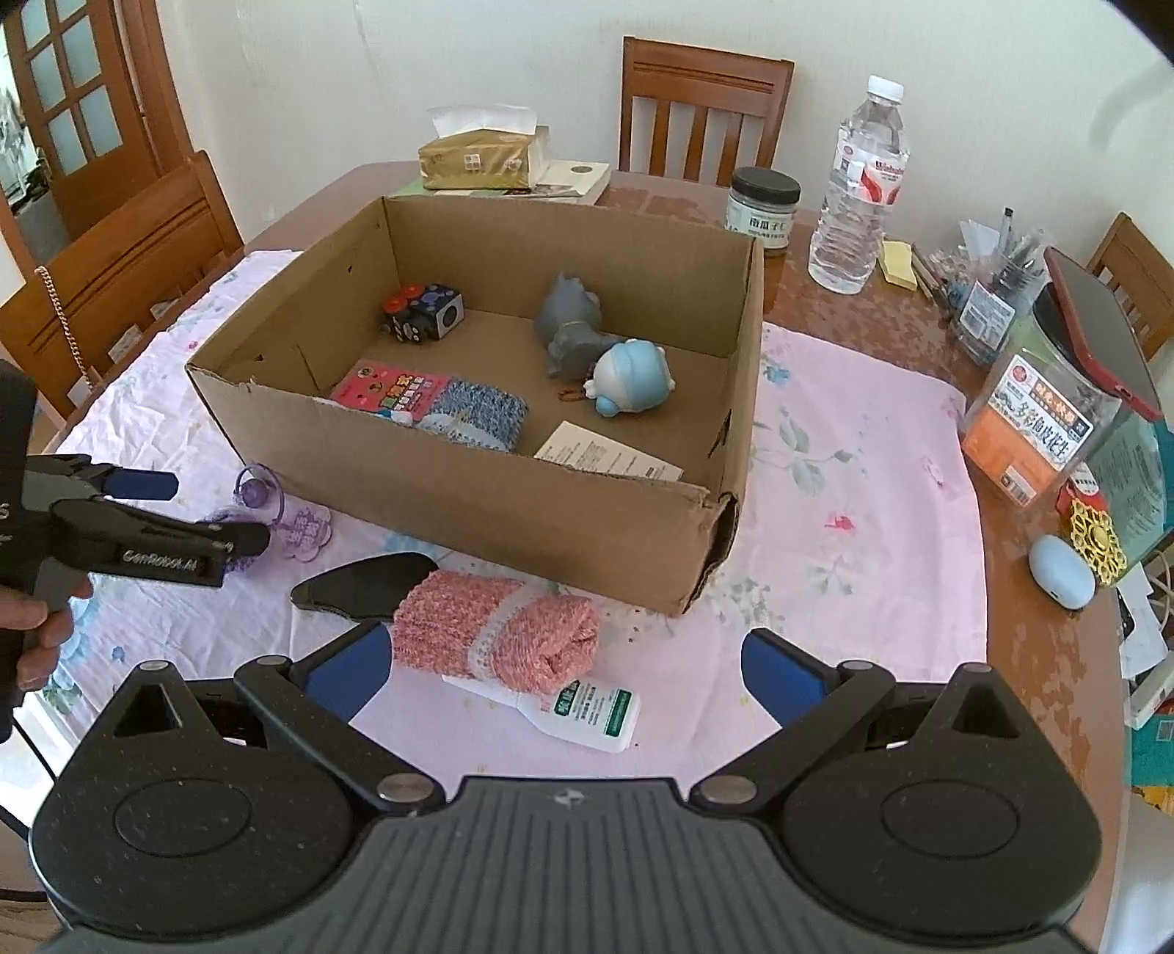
Q1. For this image, determine the depth of the tissue box at (481,158).
A1. 0.51 m or so.

Q2. For this image, determine the depth of the pink card at (389,390).
A2. 0.36 m or so.

Q3. For this image, determine the depth of the blue knit roll at (481,415).
A3. 0.30 m or so.

Q4. For this image, determine the depth of the cardboard box at (470,485).
A4. 0.22 m or so.

Q5. For this image, determine the depth of the pink knit roll at (500,632).
A5. 0.22 m or so.

Q6. For this image, determine the depth of the white bottle at (588,709).
A6. 0.23 m or so.

Q7. What is the true length of the pink knit roll at (500,632), not its size in pixels?
A7. It's 0.09 m long.

